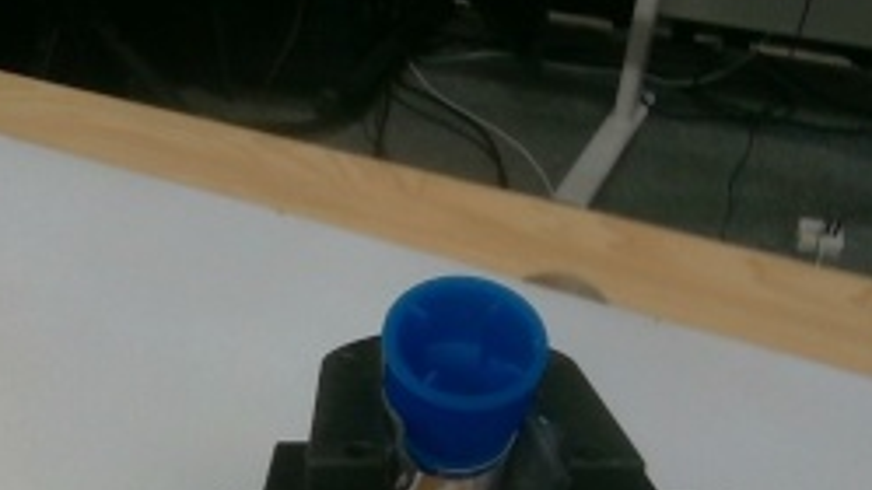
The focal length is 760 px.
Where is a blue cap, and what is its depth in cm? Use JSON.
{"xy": [467, 369], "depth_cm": 8.9}
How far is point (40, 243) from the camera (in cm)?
40.3
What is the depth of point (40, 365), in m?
0.339
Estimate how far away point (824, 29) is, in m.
1.374
